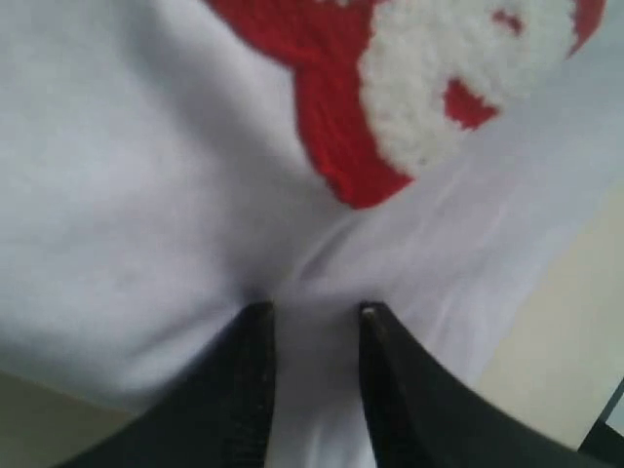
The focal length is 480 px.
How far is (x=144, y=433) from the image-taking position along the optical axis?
2.64 inches

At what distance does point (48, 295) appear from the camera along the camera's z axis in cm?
8.5

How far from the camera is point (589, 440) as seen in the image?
0.299m

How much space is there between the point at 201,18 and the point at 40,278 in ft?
0.175

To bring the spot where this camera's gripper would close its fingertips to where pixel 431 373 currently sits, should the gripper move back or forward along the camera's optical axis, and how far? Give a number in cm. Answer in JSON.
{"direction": "back", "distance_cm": 3.6}

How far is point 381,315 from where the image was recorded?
0.349 ft

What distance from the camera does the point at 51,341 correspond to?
8.7 cm

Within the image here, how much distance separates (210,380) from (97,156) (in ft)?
0.144

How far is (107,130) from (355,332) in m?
0.086

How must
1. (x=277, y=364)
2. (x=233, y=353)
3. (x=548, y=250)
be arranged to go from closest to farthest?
(x=233, y=353)
(x=277, y=364)
(x=548, y=250)

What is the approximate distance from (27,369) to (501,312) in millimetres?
158

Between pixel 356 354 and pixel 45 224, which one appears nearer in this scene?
pixel 45 224

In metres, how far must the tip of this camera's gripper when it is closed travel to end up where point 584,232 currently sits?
0.153

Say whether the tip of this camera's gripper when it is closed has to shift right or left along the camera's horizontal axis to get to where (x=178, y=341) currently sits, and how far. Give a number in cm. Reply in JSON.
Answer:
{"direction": "left", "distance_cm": 2.9}

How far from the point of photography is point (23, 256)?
3.23 inches

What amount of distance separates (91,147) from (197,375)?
4.4 centimetres

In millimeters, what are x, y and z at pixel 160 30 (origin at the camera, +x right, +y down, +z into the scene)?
(-26, -31, 83)

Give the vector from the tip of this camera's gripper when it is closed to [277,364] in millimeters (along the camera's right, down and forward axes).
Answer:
(-10, 7, 4)

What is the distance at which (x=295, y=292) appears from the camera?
120 millimetres

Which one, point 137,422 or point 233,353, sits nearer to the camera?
point 137,422

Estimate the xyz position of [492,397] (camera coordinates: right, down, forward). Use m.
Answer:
(0.078, 0.079, 0.207)

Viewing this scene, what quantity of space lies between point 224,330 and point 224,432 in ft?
0.139

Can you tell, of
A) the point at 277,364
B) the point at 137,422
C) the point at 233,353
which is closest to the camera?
the point at 137,422

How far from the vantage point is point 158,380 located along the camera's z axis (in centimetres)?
9.9

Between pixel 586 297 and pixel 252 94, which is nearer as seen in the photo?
pixel 252 94

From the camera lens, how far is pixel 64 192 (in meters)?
0.084

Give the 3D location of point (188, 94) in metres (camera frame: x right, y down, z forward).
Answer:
(-0.023, -0.022, 0.090)
